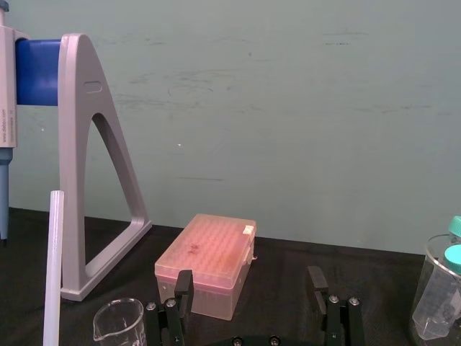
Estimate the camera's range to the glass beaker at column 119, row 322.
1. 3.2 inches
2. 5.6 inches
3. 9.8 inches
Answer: 3
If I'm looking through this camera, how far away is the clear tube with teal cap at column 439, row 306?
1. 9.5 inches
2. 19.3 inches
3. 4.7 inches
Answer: 1
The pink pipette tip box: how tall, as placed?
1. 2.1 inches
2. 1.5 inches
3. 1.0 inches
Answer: 1
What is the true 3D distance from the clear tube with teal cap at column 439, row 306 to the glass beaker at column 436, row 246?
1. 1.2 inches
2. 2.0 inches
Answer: 2
